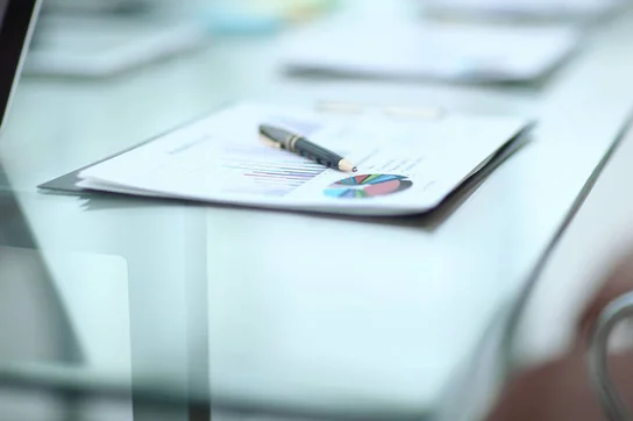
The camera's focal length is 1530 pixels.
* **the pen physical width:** 0.5 inches.
